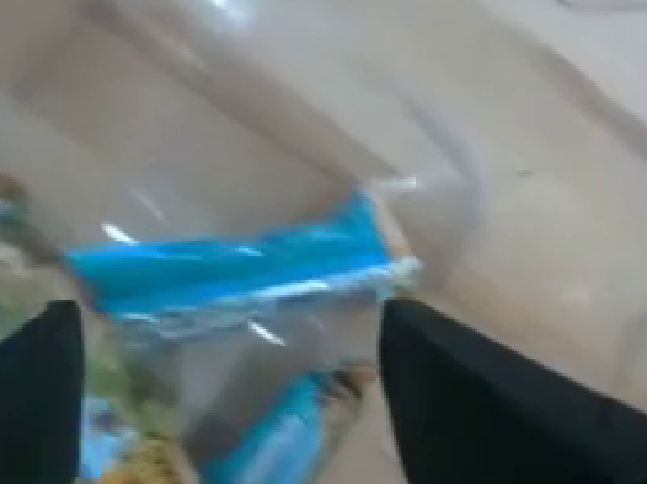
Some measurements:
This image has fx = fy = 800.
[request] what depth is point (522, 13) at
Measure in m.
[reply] 0.302 metres.
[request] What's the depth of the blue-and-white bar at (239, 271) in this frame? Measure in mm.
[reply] 225 millimetres.
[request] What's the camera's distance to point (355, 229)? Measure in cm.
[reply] 24.2 centimetres.
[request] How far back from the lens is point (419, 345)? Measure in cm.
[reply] 9.6 centimetres.
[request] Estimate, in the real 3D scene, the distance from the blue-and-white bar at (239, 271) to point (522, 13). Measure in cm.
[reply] 15.2 centimetres.
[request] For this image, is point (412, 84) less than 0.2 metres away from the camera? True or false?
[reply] False.
